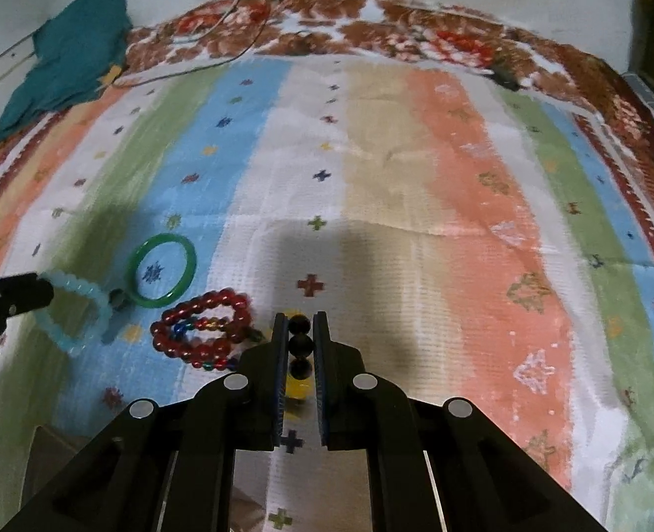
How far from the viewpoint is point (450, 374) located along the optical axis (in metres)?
0.20

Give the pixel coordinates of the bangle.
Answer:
[187, 277]

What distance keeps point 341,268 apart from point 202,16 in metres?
0.85

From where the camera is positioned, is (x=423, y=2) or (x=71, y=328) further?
(x=423, y=2)

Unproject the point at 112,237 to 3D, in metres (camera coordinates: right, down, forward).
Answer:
(-0.222, -0.027, 0.259)

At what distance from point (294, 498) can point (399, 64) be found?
627mm

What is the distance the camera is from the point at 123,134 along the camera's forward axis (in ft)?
1.17

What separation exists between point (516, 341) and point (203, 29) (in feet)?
2.97

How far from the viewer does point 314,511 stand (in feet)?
0.48

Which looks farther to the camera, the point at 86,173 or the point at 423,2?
the point at 423,2

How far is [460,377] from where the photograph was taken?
19.4 cm

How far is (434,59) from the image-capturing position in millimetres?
488

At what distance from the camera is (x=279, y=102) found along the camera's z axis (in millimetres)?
379

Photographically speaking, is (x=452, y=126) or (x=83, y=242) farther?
(x=452, y=126)

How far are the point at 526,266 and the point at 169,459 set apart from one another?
294mm

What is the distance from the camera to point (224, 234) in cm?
25.7

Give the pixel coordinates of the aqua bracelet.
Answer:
(68, 347)

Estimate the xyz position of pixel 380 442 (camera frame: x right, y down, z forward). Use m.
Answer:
(0.012, 0.040, 0.060)

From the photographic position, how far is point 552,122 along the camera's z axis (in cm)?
40.3
